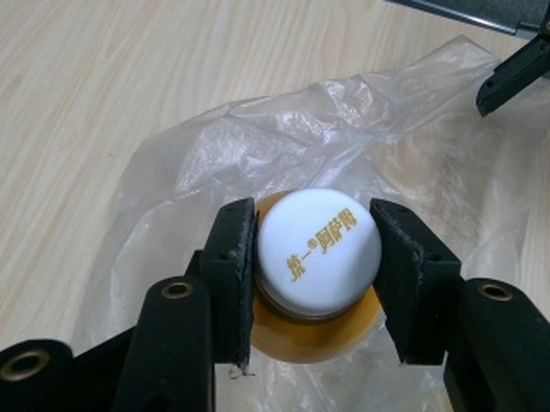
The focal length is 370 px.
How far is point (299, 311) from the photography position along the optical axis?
87 mm

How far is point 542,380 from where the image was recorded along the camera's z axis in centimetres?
4.9

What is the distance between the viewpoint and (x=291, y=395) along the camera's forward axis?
8.57 inches

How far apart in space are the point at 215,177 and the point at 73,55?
0.616 ft

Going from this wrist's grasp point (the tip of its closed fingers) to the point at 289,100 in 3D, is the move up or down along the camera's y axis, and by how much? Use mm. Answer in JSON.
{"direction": "up", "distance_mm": 76}

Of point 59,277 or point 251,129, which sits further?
point 59,277

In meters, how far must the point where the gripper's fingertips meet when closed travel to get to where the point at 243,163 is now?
0.12

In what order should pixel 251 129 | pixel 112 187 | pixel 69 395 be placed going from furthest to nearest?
pixel 112 187 > pixel 251 129 > pixel 69 395

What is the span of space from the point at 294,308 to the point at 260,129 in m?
0.16

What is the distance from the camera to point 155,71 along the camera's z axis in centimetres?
29.8

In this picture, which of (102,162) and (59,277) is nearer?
(59,277)

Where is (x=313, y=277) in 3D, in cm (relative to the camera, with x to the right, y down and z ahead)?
(0.9, 1.7, 8.7)

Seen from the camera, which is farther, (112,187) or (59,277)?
(112,187)

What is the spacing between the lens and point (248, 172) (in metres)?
0.22

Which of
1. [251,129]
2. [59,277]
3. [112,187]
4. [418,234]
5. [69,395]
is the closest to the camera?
[69,395]

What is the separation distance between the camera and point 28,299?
0.794 feet

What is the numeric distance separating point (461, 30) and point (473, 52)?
0.232ft

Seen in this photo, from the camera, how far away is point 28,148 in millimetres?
275

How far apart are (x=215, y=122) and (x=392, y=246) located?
0.16 meters

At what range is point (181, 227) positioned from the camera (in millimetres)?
201

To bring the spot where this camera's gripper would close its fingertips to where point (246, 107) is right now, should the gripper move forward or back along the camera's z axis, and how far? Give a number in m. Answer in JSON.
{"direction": "forward", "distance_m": 0.117}

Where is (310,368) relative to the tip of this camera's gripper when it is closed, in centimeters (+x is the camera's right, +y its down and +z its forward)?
(1.0, 8.9, 10.7)

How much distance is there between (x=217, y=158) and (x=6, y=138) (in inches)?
7.03

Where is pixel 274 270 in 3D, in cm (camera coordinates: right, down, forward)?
(0.0, 1.5, 8.7)

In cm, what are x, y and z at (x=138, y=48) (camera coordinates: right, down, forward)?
(-11.1, -12.8, 30.5)

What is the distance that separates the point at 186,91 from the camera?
29.3cm

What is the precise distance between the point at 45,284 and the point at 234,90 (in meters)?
0.19
